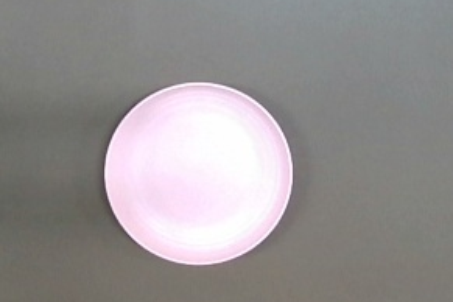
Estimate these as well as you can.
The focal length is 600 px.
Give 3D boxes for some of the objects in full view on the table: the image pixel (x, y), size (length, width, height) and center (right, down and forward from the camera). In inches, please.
1. pink plate: [196, 173]; [7.6, 7.4, 0.7]; [-1.2, 1.0, 25.5] in

